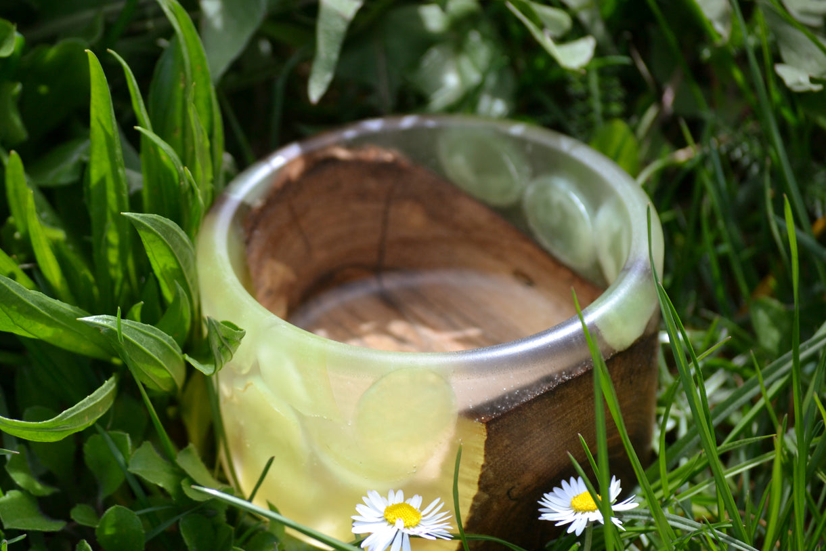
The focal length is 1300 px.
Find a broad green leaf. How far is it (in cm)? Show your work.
Pixel: (107, 191)
Edge pixels: (93, 54), (117, 303)
Apparent size = √((117 - 93)² + (303 - 54)²) = 250 px
Real size ≈ 4.8 cm
Depth = focal length · real size / apparent size = 1300 · 4.8 / 250 = 25.0 cm
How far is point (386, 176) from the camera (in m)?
0.302
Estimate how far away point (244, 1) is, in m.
0.288
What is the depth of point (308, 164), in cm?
28.9
